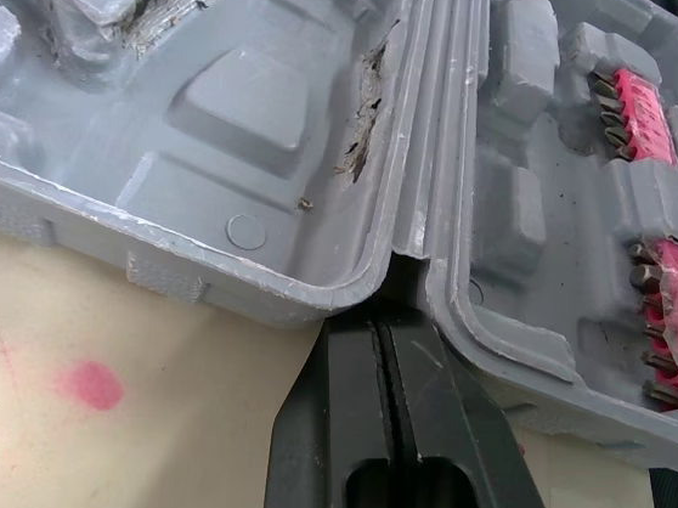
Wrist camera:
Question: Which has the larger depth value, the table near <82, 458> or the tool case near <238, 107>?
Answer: tool case

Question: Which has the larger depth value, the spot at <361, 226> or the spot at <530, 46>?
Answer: spot at <530, 46>

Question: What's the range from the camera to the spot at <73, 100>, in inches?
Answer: 3.9

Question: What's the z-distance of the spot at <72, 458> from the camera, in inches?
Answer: 3.1

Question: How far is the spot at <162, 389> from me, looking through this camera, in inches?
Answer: 3.5

